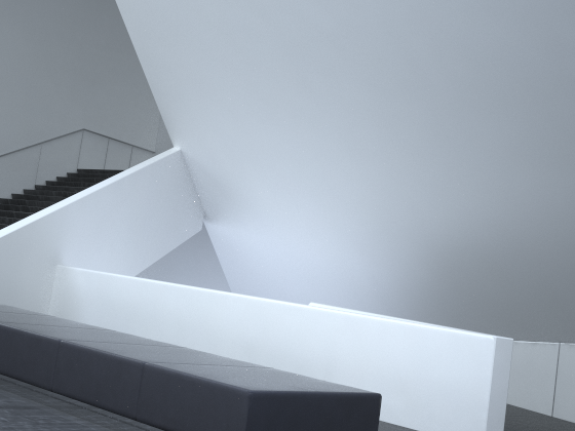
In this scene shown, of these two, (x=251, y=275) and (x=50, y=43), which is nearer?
(x=251, y=275)

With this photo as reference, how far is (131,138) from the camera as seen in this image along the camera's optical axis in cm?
2644

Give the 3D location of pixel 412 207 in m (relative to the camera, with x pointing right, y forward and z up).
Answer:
(1.84, 13.55, 0.12)

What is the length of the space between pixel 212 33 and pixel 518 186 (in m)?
5.52

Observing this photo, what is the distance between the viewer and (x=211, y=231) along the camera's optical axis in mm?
20518

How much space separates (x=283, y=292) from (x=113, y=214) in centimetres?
506

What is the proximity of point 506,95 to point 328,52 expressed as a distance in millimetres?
2856

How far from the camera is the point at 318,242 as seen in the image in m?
16.8

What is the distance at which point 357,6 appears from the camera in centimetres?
1114

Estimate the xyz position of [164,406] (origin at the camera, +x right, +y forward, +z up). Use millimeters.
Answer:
(-898, 6695, -1397)

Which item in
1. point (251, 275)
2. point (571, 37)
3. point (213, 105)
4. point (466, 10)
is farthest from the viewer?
point (251, 275)

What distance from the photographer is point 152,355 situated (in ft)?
24.7

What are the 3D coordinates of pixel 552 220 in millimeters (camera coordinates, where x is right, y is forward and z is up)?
(3272, 11366, -52)

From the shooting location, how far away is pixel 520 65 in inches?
389

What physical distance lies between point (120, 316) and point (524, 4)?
730 centimetres

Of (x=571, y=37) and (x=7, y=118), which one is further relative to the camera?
(x=7, y=118)

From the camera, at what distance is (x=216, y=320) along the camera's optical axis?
11.9m

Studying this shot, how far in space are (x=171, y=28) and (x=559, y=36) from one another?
760 cm

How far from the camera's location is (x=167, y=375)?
6725 millimetres

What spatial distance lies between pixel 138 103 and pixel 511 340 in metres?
19.1

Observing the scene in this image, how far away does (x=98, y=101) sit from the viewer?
24915mm

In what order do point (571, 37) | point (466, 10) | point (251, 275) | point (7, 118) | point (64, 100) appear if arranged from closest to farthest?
point (571, 37) → point (466, 10) → point (251, 275) → point (7, 118) → point (64, 100)

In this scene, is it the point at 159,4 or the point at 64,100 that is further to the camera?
the point at 64,100
